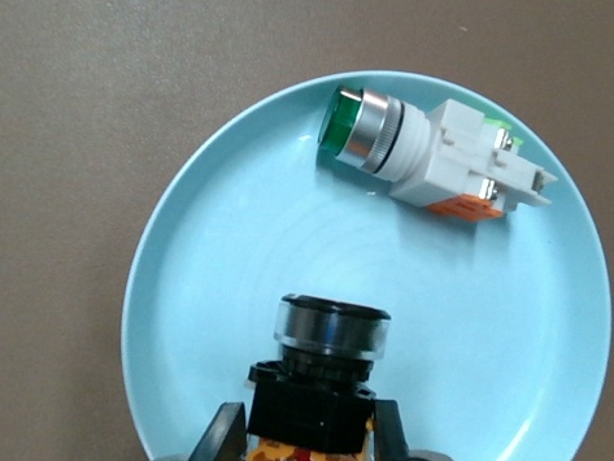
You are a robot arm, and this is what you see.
The blue plate located at (x=233, y=248) is how far from the camera in inches? Write NOT_FOUND for anything that's not in the picture.
=> 7.3 inches
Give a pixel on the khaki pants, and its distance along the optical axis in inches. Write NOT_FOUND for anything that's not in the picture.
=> NOT_FOUND
